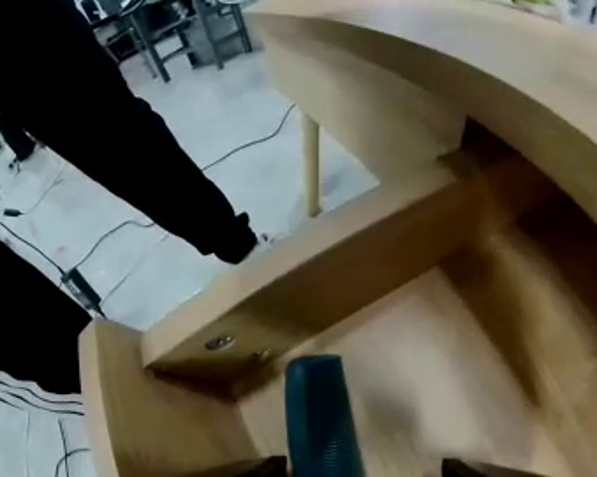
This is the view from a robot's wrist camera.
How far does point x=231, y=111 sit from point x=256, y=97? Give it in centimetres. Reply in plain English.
Somewhere around 10.3 cm.
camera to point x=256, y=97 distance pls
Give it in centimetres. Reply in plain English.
It's roughly 102.9 cm from the lens.
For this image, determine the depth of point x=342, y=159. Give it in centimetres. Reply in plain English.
76.5 cm or so.
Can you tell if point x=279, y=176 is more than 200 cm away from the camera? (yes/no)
No
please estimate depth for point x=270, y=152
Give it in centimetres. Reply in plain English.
84.1 cm from the camera.
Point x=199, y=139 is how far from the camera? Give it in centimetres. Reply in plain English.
97.1 cm, roughly.
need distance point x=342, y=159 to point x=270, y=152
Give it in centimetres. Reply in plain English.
22.0 cm
